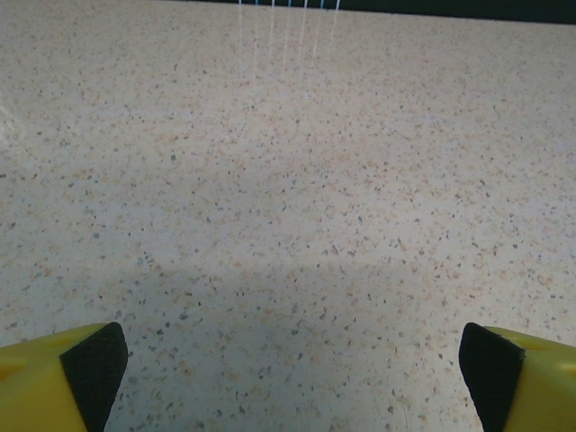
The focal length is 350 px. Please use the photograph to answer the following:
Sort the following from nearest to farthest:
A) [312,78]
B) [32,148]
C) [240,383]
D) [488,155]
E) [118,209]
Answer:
[240,383] → [118,209] → [32,148] → [488,155] → [312,78]

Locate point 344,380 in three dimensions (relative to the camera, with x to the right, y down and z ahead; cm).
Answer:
(2.5, 7.4, 15.6)

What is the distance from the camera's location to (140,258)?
7.23 inches

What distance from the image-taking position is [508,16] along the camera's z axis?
42.5 cm

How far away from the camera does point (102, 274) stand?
17.6cm

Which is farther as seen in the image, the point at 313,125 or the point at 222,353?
the point at 313,125

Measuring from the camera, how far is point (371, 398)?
0.499 feet

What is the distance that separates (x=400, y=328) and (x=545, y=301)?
8.7cm

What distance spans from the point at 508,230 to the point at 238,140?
0.612 ft

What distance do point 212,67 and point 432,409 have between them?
0.952ft

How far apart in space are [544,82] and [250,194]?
1.055 feet

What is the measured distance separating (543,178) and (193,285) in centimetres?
25.1

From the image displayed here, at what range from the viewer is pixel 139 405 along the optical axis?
0.143m

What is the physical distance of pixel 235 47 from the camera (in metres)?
0.325

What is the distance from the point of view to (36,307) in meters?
0.163

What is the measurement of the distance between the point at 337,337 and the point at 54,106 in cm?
25.2

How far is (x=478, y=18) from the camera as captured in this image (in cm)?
42.2

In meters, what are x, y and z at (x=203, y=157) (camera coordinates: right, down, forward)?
(-0.056, -0.038, 0.233)

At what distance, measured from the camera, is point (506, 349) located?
0.252 feet

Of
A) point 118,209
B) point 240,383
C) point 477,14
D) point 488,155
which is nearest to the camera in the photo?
point 240,383

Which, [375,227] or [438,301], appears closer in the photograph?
[438,301]

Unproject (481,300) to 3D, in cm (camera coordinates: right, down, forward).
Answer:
(10.3, 4.5, 18.6)

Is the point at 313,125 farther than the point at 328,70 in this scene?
No
